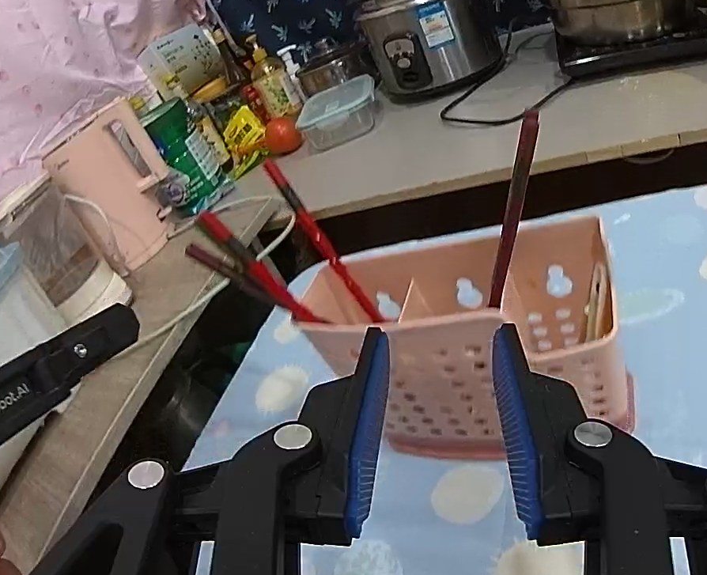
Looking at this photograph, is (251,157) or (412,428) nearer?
(412,428)

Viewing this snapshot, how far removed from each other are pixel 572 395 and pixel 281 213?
26.75 inches

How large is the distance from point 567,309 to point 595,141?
32.5cm

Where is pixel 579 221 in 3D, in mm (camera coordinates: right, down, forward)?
(122, -35, 245)

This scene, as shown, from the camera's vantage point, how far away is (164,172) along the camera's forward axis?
0.741 m

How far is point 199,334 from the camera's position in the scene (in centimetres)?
74.8

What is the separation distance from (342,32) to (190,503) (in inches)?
48.92

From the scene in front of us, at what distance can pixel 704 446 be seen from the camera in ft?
0.793

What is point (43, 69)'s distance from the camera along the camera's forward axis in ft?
2.392

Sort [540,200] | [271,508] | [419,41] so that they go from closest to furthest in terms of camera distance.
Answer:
1. [271,508]
2. [540,200]
3. [419,41]

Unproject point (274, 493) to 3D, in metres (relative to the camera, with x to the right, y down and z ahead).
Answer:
(-0.013, 0.032, 0.071)

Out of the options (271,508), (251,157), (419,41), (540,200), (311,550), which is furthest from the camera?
(251,157)

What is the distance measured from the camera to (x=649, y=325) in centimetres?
33.4

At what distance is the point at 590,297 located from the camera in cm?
27.6

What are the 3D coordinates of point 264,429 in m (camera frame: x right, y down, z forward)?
(-0.089, 0.138, 0.461)

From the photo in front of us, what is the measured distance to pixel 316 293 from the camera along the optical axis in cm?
32.6

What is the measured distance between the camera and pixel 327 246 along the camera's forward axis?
0.326m

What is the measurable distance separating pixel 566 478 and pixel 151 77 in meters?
1.226

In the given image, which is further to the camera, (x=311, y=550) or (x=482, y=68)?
(x=482, y=68)

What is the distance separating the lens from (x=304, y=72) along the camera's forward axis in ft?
3.409

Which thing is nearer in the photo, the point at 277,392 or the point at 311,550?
the point at 311,550

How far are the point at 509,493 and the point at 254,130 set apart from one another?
90.6 cm

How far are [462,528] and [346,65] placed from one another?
969 mm
